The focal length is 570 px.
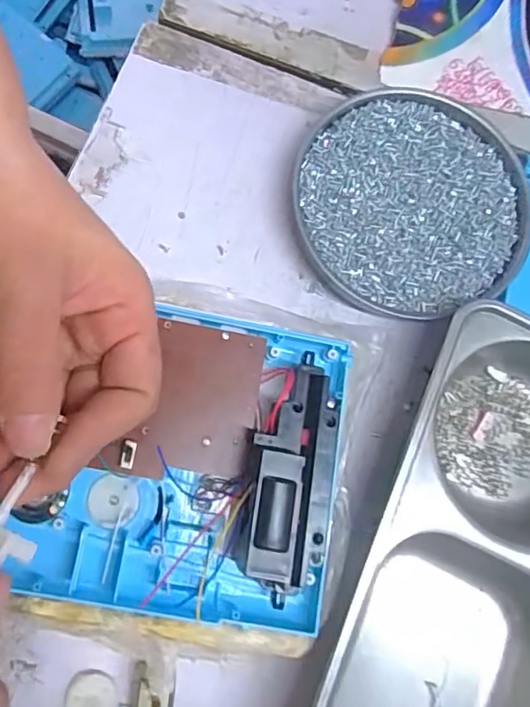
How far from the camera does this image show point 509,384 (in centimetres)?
33.8

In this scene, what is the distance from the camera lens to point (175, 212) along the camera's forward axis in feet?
1.07

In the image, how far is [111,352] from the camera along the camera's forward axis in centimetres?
21.1

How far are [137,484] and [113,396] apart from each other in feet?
0.27

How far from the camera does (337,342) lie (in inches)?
11.35

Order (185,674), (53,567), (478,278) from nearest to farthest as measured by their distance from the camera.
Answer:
(53,567) → (185,674) → (478,278)

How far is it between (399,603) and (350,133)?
255mm

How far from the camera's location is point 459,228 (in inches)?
13.40

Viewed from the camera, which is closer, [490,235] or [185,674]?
[185,674]

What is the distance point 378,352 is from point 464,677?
16.6 centimetres

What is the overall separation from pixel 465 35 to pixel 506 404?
9.11 inches

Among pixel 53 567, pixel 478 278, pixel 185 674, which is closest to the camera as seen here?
pixel 53 567

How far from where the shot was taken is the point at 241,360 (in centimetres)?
28.3

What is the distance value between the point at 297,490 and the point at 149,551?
0.249ft

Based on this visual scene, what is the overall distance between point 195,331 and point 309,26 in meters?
0.22

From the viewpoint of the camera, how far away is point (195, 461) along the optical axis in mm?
273

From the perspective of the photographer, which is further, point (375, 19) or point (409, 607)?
point (375, 19)

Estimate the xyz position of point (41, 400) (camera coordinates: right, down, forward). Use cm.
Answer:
(-7.1, 1.5, 17.9)

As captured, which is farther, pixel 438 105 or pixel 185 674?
pixel 438 105

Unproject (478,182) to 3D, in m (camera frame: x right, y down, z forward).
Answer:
(0.125, -0.102, 0.342)

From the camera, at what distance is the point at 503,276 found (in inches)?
13.07

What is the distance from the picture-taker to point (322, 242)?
12.90 inches

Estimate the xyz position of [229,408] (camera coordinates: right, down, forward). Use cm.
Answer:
(-1.8, 2.5, 27.9)
